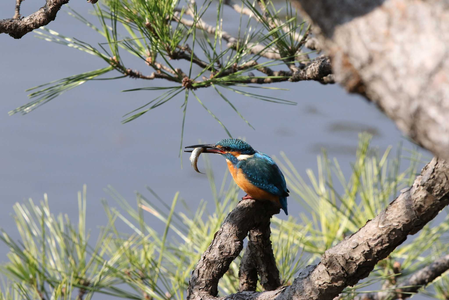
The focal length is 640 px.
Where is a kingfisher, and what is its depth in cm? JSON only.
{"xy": [251, 171], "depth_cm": 70.0}
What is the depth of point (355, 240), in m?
0.529
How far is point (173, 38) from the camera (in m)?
0.713
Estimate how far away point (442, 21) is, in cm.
39.0
